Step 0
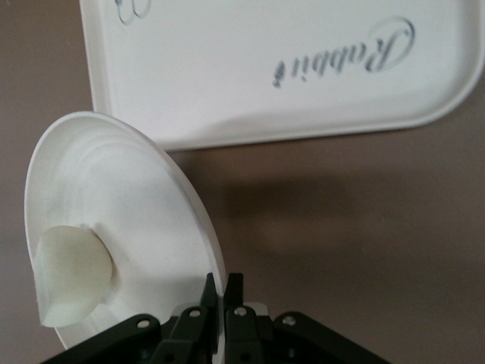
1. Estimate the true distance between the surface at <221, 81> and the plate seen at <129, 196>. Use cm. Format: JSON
{"value_cm": 11}
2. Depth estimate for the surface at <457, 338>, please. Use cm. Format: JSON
{"value_cm": 17}
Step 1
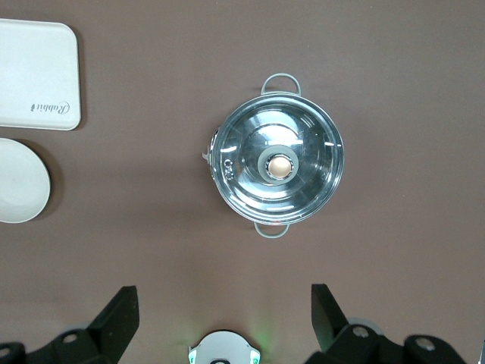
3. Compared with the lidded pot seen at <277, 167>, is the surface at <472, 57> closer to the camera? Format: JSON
{"value": false}
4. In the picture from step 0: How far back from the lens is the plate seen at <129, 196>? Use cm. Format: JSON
{"value_cm": 19}
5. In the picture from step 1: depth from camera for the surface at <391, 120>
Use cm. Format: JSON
{"value_cm": 64}
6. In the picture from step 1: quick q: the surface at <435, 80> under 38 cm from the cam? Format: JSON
{"value": false}
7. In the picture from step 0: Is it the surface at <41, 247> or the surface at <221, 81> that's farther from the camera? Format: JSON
{"value": "surface at <221, 81>"}
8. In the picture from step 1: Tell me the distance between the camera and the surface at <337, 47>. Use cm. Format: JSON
{"value_cm": 61}
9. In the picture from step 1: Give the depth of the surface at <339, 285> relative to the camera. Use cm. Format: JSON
{"value_cm": 73}
